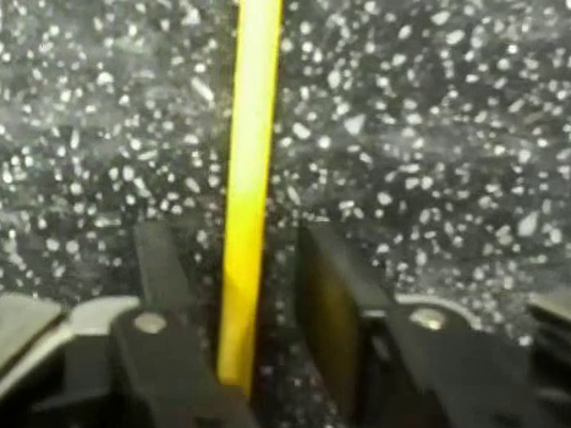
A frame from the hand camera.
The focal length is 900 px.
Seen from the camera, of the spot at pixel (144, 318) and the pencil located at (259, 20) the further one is the pencil located at (259, 20).
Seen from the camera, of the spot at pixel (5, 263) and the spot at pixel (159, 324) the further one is the spot at pixel (5, 263).
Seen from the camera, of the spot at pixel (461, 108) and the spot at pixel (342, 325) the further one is the spot at pixel (461, 108).
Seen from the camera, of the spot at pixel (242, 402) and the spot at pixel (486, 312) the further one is the spot at pixel (486, 312).
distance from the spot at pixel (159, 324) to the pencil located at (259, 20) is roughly 6.6 centimetres
